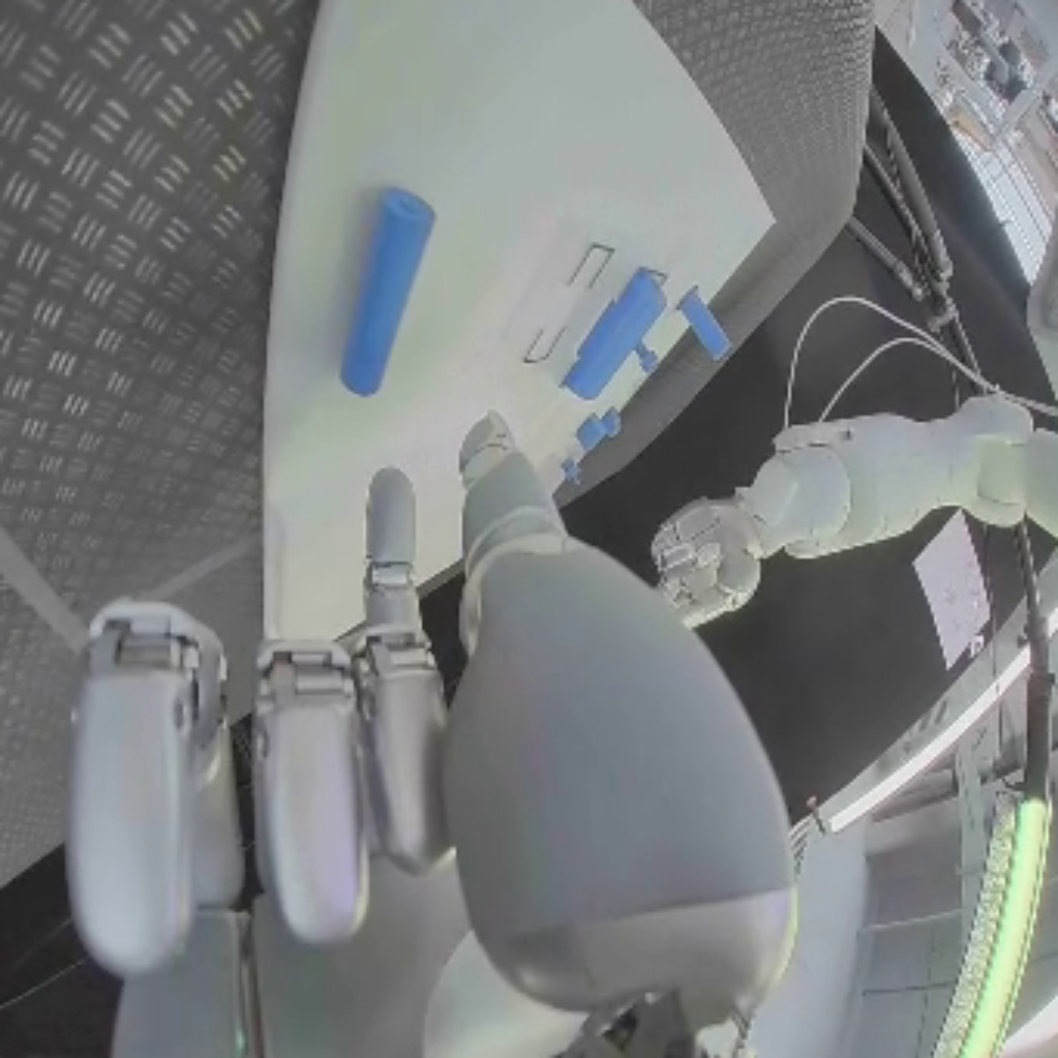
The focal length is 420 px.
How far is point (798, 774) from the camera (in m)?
0.942
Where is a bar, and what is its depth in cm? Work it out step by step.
Position in the image: (386, 286)
Opposite edges: (359, 395), (409, 194)
Apparent size = sqrt((409 - 359)**2 + (395 - 194)**2) = 207 px
Real size ~ 5.2 cm
Distance from the camera = focal length * real size / apparent size = 420 * 5.2 / 207 = 10.6 cm
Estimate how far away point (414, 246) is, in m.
0.091
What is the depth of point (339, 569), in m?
0.264
